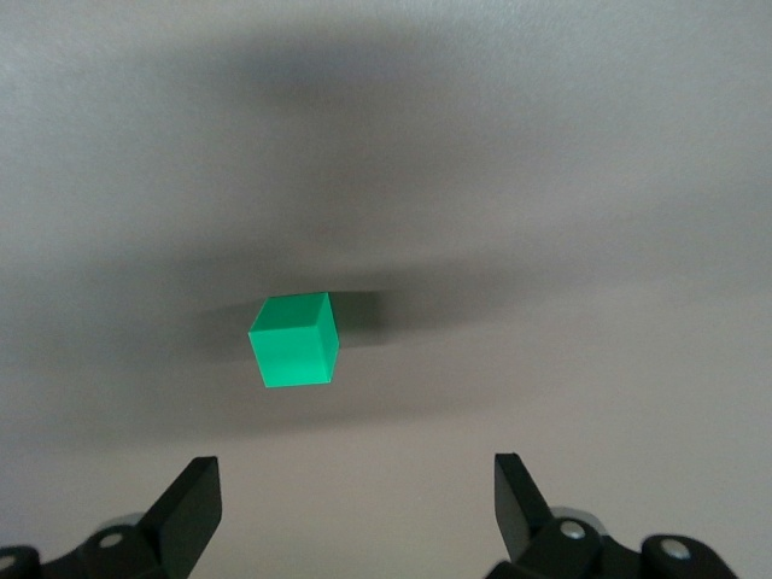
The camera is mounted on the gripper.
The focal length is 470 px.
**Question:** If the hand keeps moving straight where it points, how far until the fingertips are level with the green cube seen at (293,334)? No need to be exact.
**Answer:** about 7 cm

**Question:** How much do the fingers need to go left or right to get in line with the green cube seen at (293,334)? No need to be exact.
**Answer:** left 4 cm

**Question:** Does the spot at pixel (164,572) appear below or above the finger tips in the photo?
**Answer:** below

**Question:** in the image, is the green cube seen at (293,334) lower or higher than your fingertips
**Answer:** higher

